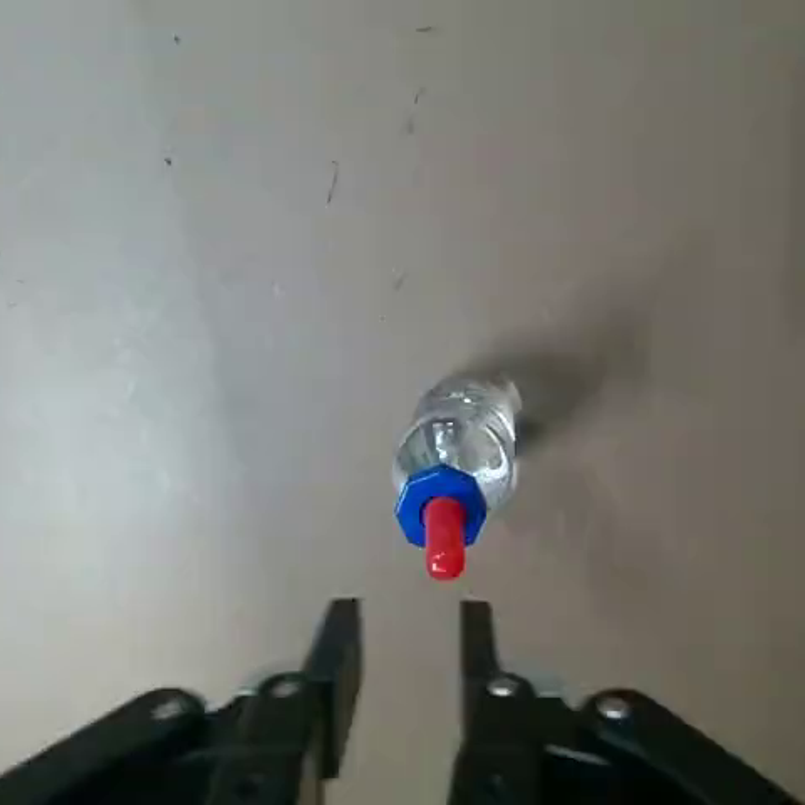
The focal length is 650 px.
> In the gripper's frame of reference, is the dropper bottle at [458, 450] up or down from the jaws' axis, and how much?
up: 0.8 in
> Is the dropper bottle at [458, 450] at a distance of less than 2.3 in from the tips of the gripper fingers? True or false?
false
